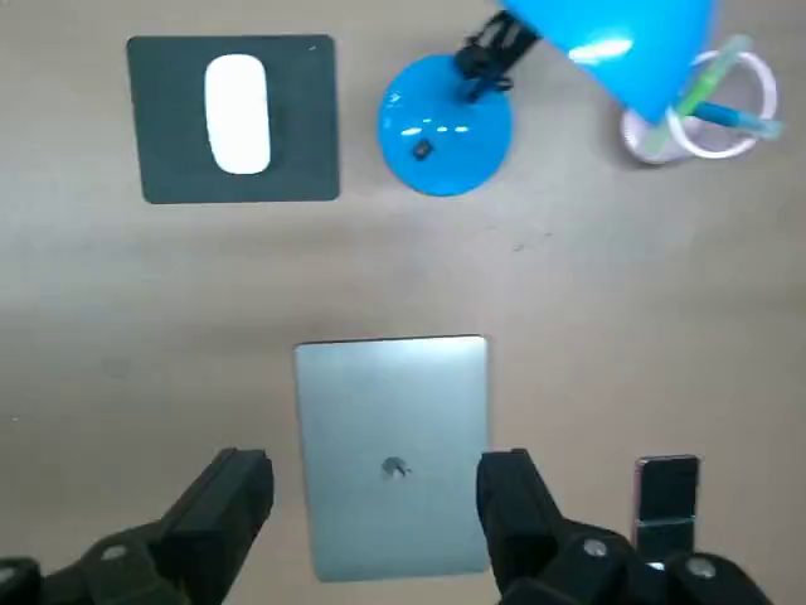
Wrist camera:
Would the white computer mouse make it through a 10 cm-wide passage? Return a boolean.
true
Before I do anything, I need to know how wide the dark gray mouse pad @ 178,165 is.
20.6 cm
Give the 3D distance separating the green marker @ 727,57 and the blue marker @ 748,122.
5.7 cm
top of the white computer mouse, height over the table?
3.0 cm
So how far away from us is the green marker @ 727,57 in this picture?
40.2 cm
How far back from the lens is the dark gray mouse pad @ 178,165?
50.4 cm
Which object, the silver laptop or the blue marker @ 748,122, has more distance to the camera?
the silver laptop
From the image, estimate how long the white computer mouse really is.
10.9 cm
